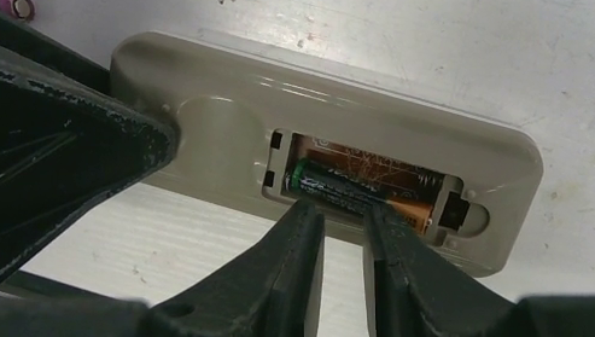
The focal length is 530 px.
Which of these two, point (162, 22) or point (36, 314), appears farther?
point (162, 22)

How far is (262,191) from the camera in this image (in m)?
0.163

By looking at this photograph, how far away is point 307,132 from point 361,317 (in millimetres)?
86

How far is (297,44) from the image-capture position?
0.531 feet

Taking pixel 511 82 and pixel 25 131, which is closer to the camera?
pixel 25 131

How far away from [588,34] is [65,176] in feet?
0.475

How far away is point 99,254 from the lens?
215 millimetres

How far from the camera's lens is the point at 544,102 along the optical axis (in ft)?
0.498

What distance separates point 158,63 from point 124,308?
4.93 inches

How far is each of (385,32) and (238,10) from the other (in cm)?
4.6

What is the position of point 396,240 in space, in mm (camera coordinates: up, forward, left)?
(-15, 107, -21)

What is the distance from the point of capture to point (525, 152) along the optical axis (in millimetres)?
141

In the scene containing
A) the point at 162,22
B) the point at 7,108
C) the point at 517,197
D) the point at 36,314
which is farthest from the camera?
the point at 162,22

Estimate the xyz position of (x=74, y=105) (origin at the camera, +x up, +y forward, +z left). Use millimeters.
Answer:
(14, 121, 49)

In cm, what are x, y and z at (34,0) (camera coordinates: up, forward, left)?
(5.4, 17.6, 8.4)

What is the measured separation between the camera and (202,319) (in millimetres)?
70

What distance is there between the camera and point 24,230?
0.128m

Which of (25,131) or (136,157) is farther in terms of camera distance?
(136,157)

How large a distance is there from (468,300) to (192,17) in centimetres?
12.6

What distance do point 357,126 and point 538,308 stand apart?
0.116m

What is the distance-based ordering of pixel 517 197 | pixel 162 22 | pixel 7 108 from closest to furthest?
pixel 7 108 → pixel 517 197 → pixel 162 22

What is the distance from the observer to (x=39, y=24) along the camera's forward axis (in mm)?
179

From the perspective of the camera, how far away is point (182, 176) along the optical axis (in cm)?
16.7
